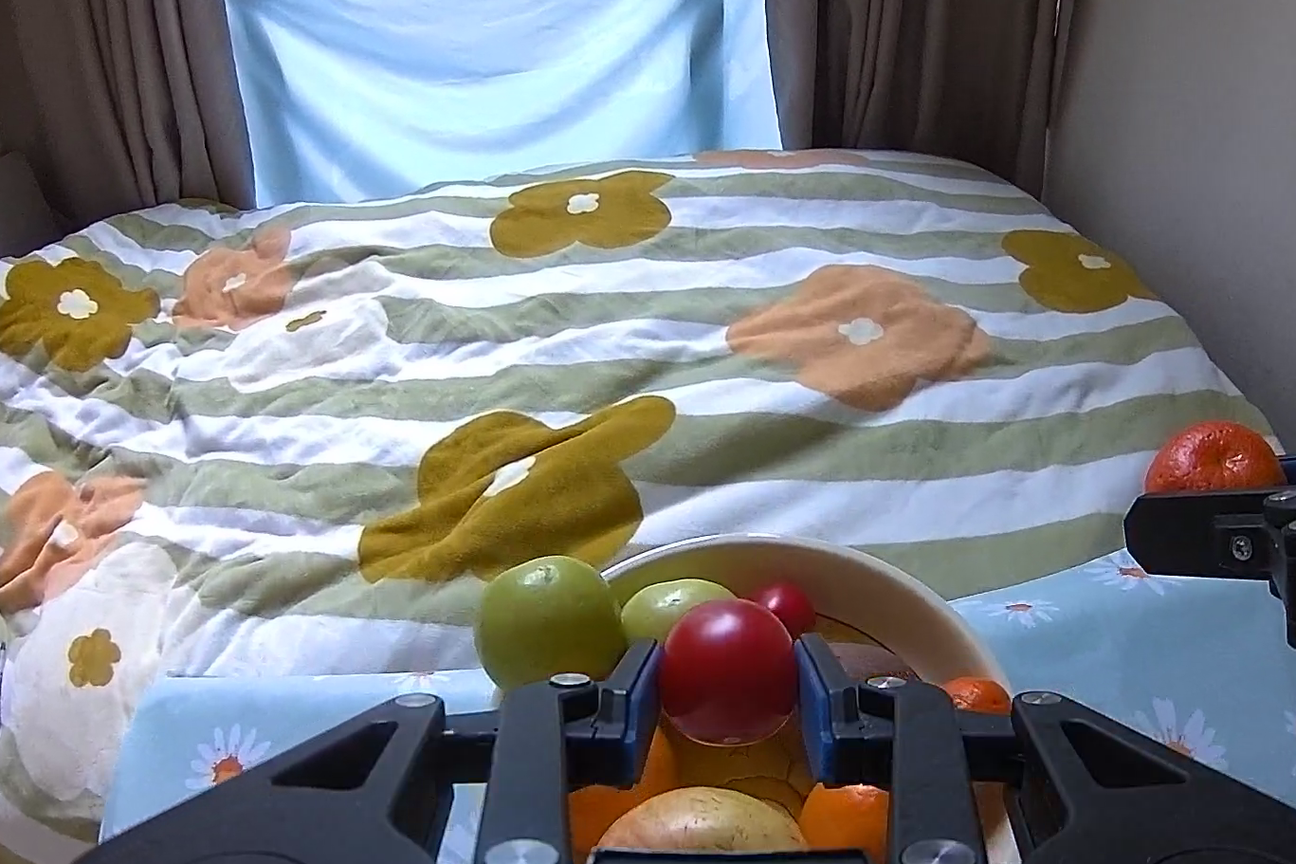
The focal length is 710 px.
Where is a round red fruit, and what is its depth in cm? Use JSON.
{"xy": [728, 677], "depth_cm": 13.8}
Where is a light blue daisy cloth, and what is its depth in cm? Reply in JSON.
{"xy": [1186, 660], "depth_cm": 29.3}
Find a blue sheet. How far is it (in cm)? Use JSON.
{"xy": [580, 14], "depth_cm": 114.3}
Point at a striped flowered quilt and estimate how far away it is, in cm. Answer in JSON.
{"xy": [269, 442], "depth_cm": 68.0}
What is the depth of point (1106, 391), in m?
0.688
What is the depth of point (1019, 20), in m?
1.061
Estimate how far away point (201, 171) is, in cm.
106.2
